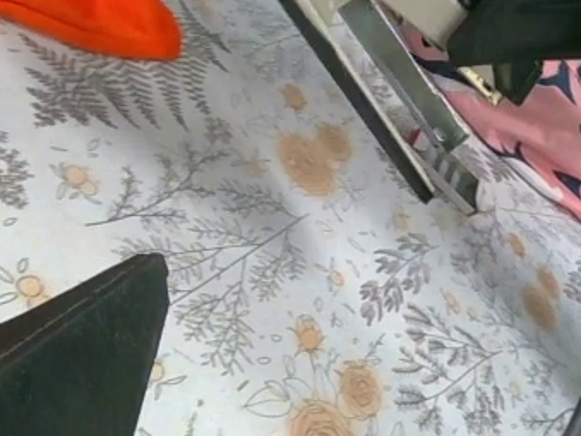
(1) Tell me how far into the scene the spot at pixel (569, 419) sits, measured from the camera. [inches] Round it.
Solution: roughly 19 in
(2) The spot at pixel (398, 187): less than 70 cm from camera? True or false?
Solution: true
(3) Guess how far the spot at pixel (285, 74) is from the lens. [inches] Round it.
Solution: roughly 19 in
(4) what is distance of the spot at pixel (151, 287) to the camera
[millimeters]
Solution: roughly 147 mm
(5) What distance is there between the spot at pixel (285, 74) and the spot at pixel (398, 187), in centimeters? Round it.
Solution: roughly 11 cm
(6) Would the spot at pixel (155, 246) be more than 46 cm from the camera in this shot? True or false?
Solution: false
